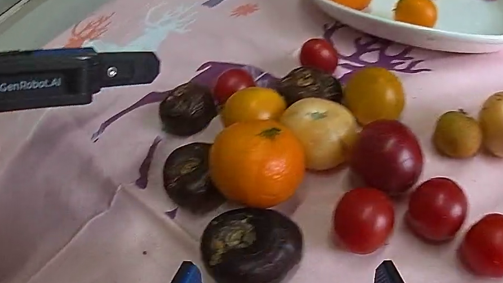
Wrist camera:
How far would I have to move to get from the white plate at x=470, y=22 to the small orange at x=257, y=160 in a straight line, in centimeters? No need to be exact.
Around 27 centimeters
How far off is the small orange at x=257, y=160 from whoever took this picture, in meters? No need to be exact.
Around 0.15 meters
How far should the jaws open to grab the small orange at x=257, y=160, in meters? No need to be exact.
Around 0.04 meters
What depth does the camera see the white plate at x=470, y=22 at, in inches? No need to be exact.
Around 11 inches
